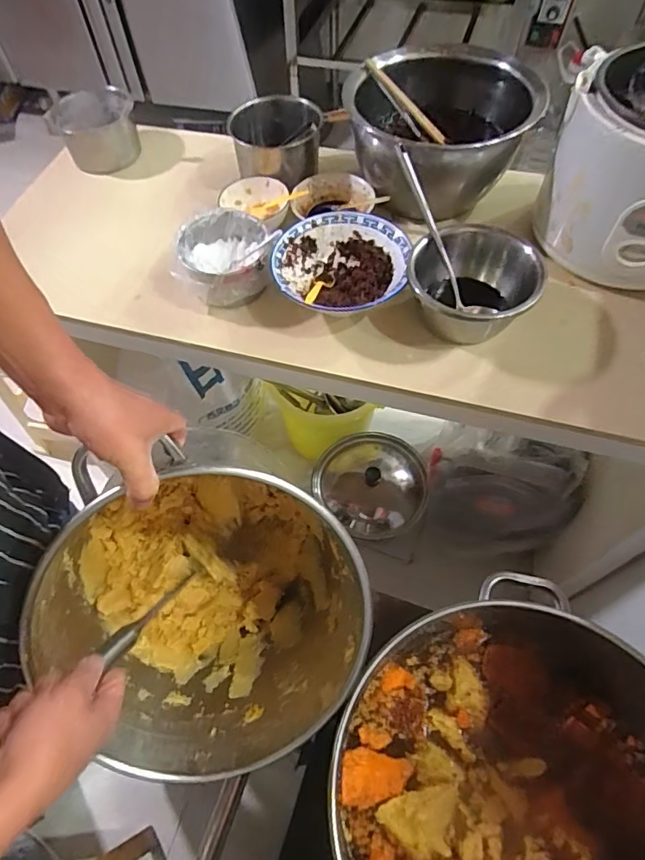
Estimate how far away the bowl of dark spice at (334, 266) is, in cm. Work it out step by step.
Edges: (270, 257), (410, 257)
Real size ~ 20.4 cm
Apparent size = 410 - 270 = 140 px
Focal length ~ 510 px
Depth = focal length * real size / apparent size = 510 * 20.4 / 140 = 74.3 cm
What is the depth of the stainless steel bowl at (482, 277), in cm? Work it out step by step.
Edges: (408, 281), (546, 281)
Real size ~ 18.8 cm
Apparent size = 546 - 408 = 138 px
Depth = focal length * real size / apparent size = 510 * 18.8 / 138 = 69.5 cm
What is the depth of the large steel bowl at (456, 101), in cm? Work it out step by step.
Edges: (342, 101), (548, 101)
Real size ~ 33.3 cm
Apparent size = 548 - 342 = 206 px
Depth = focal length * real size / apparent size = 510 * 33.3 / 206 = 82.4 cm
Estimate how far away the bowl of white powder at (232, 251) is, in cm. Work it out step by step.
Edges: (174, 252), (271, 252)
Real size ~ 14.7 cm
Apparent size = 271 - 174 = 97 px
Depth = focal length * real size / apparent size = 510 * 14.7 / 97 = 77.3 cm
